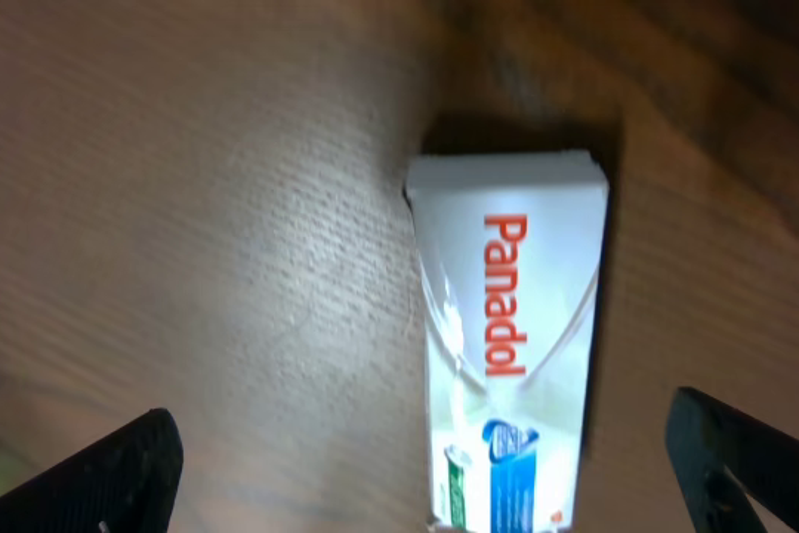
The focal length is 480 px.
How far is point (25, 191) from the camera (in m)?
0.17
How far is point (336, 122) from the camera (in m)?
0.14
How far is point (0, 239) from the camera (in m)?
0.18
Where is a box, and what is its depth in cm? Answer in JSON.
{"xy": [509, 209], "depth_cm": 11.9}
